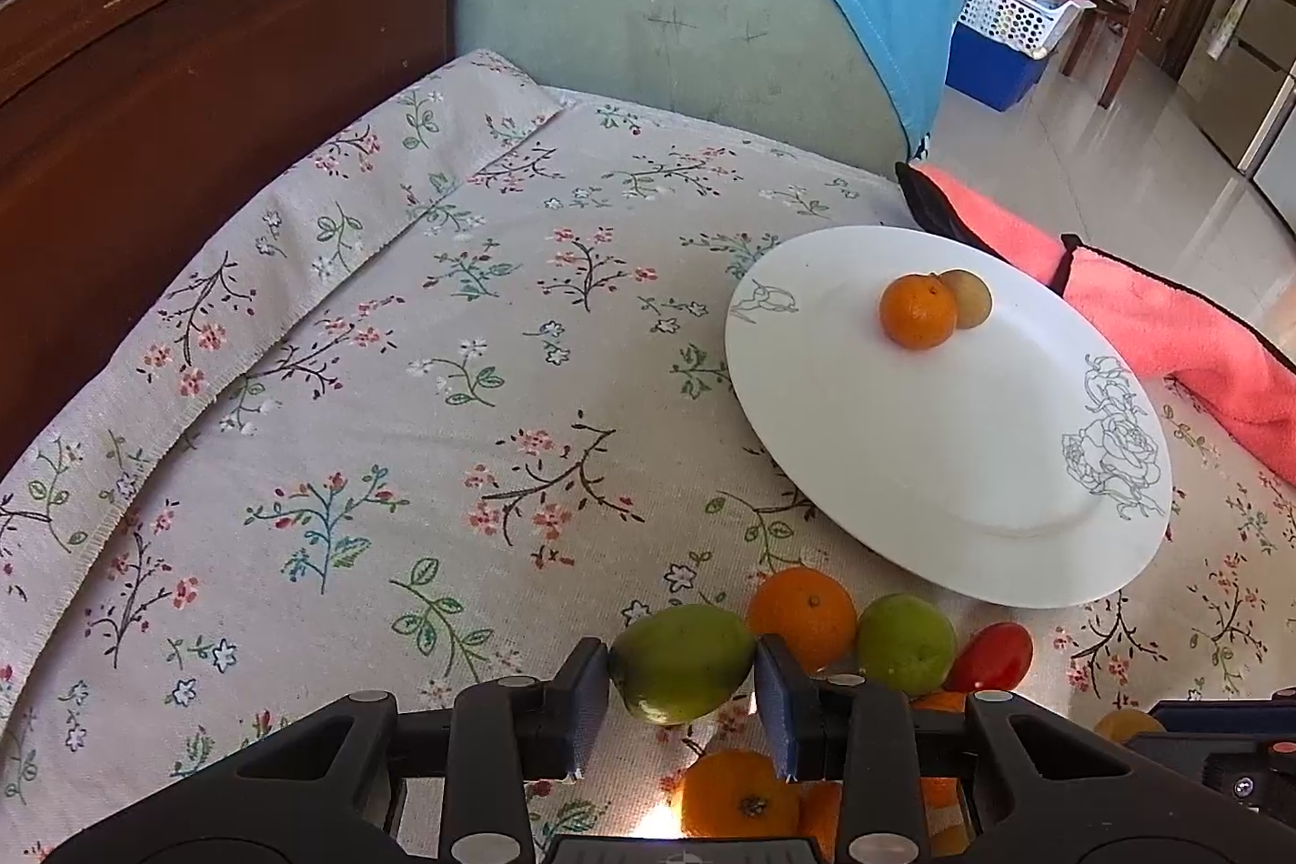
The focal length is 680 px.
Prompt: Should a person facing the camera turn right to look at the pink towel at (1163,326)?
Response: No.

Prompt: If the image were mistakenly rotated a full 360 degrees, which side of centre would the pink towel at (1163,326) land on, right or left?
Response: Right.

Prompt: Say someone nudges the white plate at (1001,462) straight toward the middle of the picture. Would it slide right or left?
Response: Left.

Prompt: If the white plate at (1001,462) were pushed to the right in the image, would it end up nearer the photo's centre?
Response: No.

